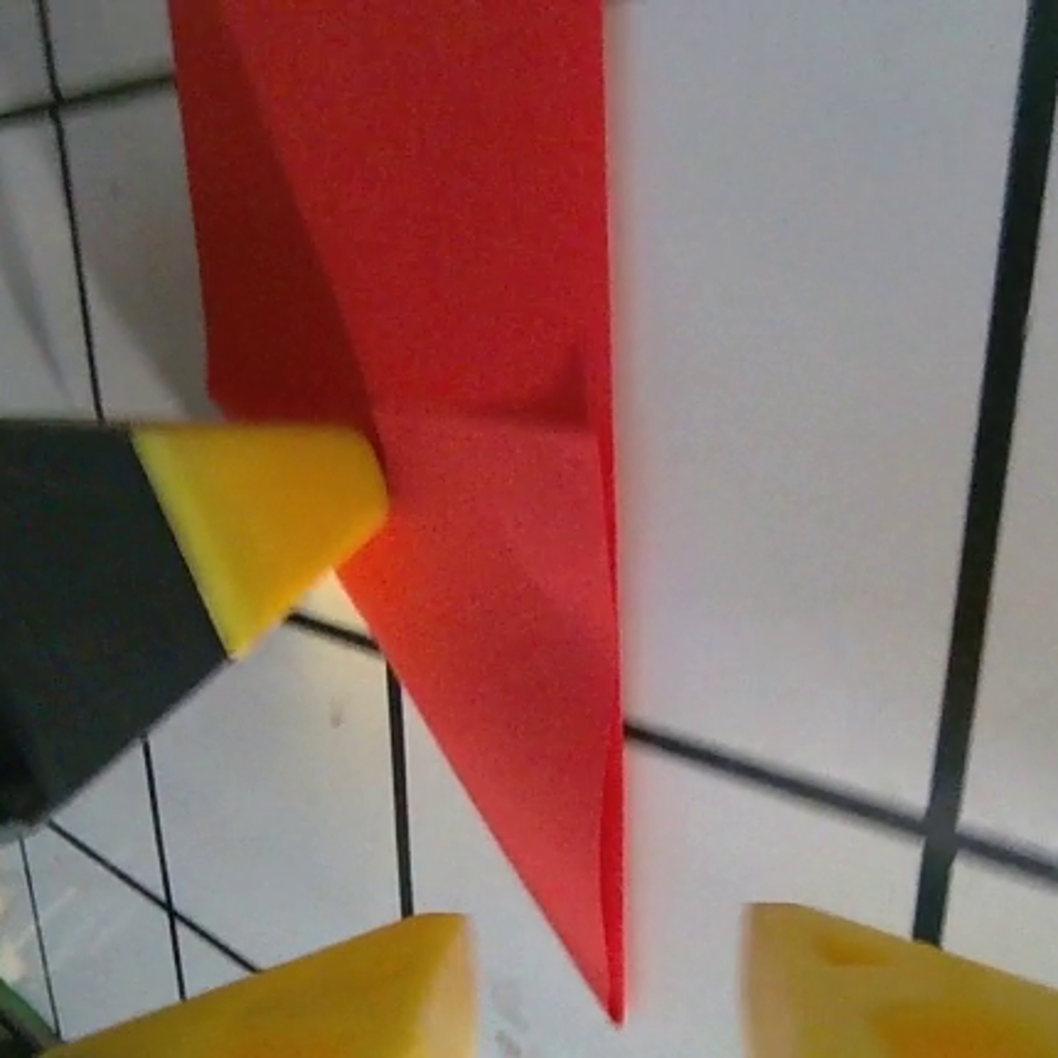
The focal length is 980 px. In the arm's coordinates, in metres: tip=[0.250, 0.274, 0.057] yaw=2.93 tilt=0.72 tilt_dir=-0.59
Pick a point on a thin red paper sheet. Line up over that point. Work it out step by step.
Thin red paper sheet: at (399, 158)
Spot straight below the gripper: (823, 799)
Gap right in the image ≈ -0.069 m
Gap up in the image ≈ 0.088 m
Image right, in the arm's axes = (cos(yaw), sin(yaw)) = (cos(2.93), sin(2.93)) = (-0.978, 0.210)
Image up, in the arm's axes = (-sin(yaw), cos(yaw)) = (-0.210, -0.978)
Move = gap right × image right + gap up × image up = -0.069 × (-0.978, 0.210) + 0.088 × (-0.210, -0.978) = (0.049, -0.101) m
New position = tip + move = (0.250, 0.274) + (0.049, -0.101) = (0.299, 0.173) m
Length of the move = √(0.049² + (-0.101)²) = 0.112 m
Lined up before the move (within 0.02 m)? 0.112 ≥ 0.02, so no
